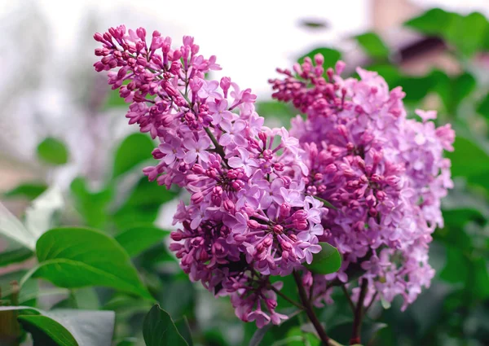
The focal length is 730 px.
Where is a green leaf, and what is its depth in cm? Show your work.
Location: (85, 261)
Endpoints: (36, 247), (151, 297)
Size in pixels = √((151 − 36)² + (297 − 247)²) = 125 px
Real size ≈ 6.2 cm
Distance from the camera = focal length × real size ÷ size in pixels = 730 × 6.2 ÷ 125 = 36.2 cm
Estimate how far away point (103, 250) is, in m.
0.35
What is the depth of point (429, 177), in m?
0.34
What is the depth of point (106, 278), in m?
0.36
